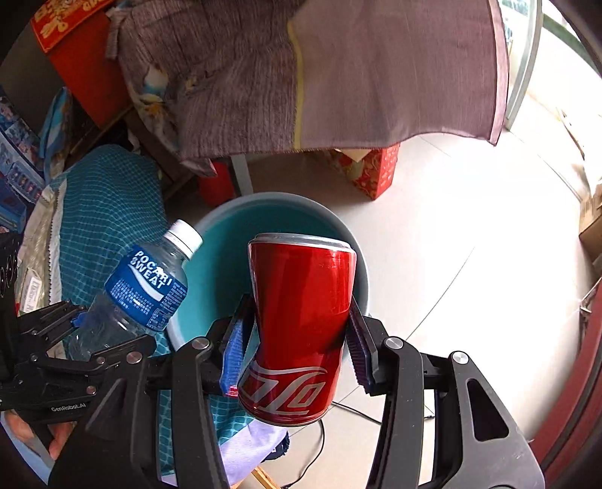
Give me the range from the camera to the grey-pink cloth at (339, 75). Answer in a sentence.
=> The depth is 31.0 cm.
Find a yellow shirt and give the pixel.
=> This image doesn't seem to have a yellow shirt in it.
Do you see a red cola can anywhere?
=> yes
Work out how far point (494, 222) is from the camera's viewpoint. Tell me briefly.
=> Close to 62.3 cm.
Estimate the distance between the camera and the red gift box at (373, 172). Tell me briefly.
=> Looks like 63.9 cm.
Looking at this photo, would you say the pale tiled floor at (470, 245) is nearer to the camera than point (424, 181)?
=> yes
